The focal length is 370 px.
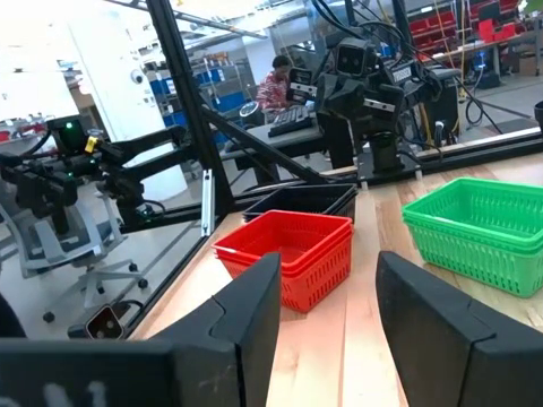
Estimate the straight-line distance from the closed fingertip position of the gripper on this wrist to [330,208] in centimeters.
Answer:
45.1

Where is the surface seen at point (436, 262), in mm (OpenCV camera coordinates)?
(188, 68, 406)

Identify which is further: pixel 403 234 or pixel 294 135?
pixel 294 135

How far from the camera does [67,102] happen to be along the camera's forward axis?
370.8cm

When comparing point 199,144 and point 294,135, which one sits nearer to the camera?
point 199,144

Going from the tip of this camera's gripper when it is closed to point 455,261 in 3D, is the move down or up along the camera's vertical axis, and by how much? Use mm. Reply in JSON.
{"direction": "down", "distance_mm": 43}

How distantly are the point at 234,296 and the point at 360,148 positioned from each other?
0.714 m

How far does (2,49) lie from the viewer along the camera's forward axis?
3.327 meters

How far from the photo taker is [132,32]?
3446 millimetres

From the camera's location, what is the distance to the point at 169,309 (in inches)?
19.71

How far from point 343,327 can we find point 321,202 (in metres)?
0.329

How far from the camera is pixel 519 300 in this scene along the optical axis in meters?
0.315

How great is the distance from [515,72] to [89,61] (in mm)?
4383

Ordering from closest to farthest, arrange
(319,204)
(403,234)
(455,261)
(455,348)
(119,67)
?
(455,348), (455,261), (403,234), (319,204), (119,67)

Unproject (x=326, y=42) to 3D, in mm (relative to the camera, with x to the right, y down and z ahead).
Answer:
(92, -268, 604)

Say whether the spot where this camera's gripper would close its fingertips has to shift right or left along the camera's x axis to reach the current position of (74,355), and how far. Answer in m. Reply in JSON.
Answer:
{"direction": "left", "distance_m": 0.036}

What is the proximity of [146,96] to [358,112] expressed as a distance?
3385 millimetres

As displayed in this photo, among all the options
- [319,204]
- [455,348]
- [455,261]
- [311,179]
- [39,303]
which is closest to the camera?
[455,348]

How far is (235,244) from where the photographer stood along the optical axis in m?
0.529

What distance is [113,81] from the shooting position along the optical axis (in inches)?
131.57

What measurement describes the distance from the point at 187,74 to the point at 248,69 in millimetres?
3371

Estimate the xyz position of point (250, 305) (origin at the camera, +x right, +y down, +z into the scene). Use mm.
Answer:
(-4, 20, 72)

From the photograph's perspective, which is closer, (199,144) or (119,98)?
(199,144)

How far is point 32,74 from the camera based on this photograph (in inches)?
137.18

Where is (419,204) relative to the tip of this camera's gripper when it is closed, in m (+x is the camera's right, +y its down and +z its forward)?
(0.160, -0.018, 0.321)

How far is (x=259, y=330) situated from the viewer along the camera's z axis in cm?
7.4

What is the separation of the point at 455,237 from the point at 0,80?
160.32 inches
